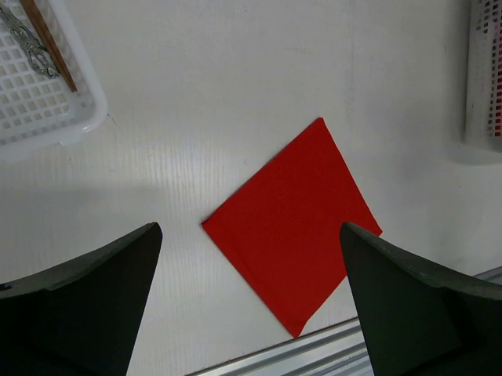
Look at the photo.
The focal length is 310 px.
To be level with the slim silvery utensil located at <29, 43>, the gripper must still advance 15.5 centimeters.
With the gripper as reference, the slim silvery utensil located at <29, 43> sits to the left.
Measured from the fingertips, the white basket located at <47, 117> is 20.0 centimeters away.
